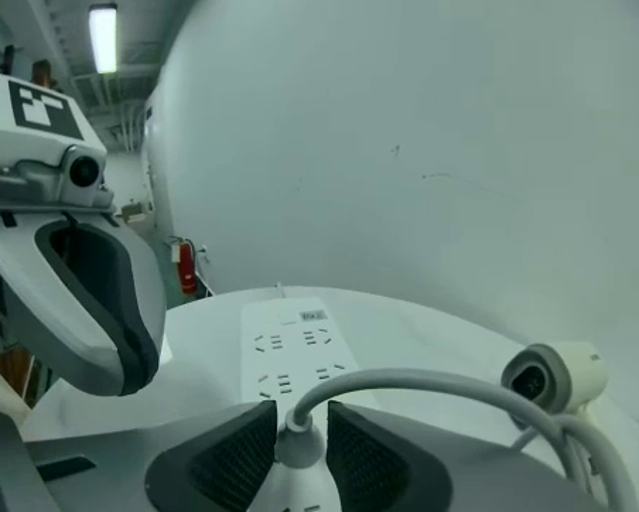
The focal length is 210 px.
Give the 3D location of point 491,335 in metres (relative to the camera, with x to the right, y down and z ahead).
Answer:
(0.245, 0.103, 0.245)

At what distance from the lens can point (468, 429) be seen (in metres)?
0.126

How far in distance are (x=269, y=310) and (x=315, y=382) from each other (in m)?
0.095

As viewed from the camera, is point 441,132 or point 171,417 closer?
point 171,417

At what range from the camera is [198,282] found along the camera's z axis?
134.6 cm

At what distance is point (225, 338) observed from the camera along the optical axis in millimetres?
205

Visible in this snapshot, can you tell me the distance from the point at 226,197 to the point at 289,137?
421 mm

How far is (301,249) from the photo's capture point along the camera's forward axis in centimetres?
55.6

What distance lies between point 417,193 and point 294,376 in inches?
12.82

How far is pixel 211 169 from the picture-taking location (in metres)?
0.882

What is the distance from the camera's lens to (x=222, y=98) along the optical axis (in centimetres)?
72.4

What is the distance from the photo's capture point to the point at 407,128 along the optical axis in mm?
321

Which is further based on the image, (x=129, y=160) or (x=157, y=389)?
(x=129, y=160)

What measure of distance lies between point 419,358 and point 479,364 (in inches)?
3.15

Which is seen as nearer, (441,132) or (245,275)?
(441,132)

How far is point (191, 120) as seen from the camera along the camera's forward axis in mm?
999

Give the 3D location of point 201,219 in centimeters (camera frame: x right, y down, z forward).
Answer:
(-64.1, -21.3, 107.9)
